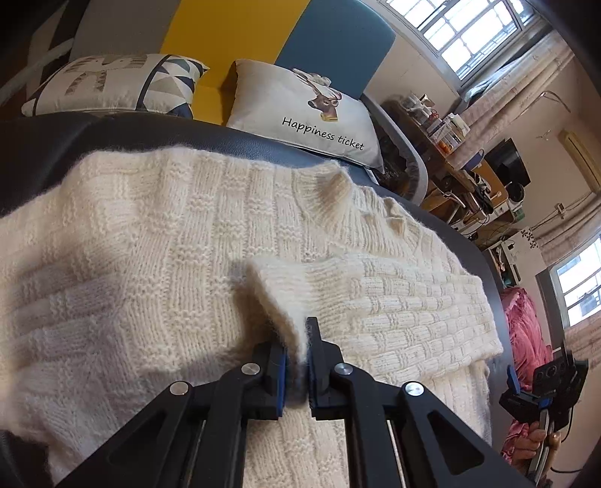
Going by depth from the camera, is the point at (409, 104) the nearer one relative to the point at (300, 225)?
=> No.
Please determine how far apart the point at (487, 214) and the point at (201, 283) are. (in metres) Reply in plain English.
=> Somewhere around 2.110 m.
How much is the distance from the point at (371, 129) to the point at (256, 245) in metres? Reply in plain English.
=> 0.782 m
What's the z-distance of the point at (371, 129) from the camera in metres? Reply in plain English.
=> It's 0.701 m away.
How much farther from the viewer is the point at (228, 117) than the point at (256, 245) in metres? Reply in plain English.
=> 0.402 m farther.
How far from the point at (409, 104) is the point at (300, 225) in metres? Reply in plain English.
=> Somewhere around 1.403 m.
